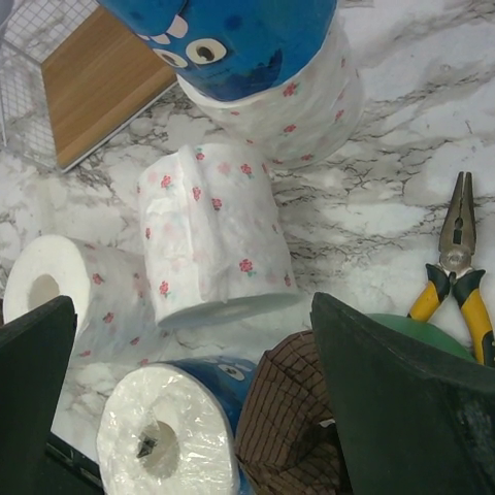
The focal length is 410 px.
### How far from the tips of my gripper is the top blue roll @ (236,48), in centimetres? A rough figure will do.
14 cm from the fingertips.

